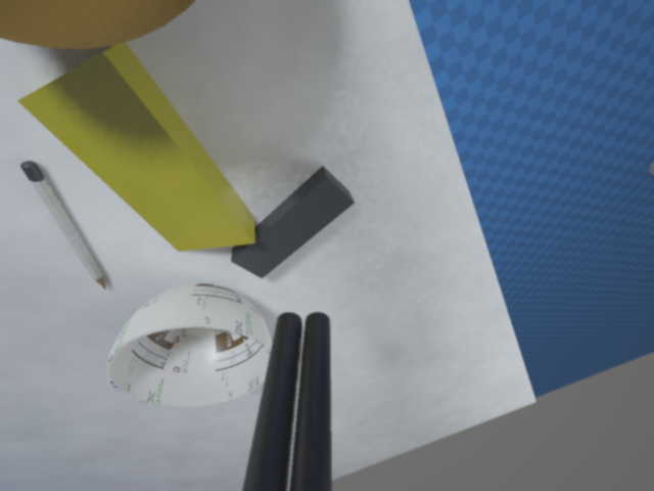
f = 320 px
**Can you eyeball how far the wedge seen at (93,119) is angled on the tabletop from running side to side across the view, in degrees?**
68°

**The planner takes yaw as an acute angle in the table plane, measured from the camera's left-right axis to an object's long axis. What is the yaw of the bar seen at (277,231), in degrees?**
41°

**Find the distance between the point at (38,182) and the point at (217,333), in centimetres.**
18 cm

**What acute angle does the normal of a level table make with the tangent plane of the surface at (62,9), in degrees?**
9°

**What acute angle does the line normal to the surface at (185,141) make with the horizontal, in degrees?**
0°

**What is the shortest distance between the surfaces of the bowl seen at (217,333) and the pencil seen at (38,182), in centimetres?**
3 cm

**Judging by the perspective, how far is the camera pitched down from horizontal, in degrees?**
48°

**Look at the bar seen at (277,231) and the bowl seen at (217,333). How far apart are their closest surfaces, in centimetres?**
2 cm

